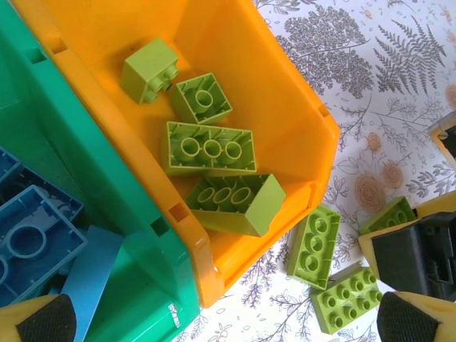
Query: does the gripper's pointing line pass within 0.9 inches of the orange bin at x=281, y=105
Reply YES or NO.
Result: NO.
Query: How far ahead, along the approach direction, is the green bin at x=7, y=88 from the gripper fingers? Measure in inches.
Result: 4.7
Query: Is the green bin at x=7, y=88 located on the left relative to the gripper in this image? Reply YES or NO.
Result: YES.
Query: What distance along the pointing axis separates the jaws from the orange bin at x=281, y=105? Measure in inches.
Result: 5.4
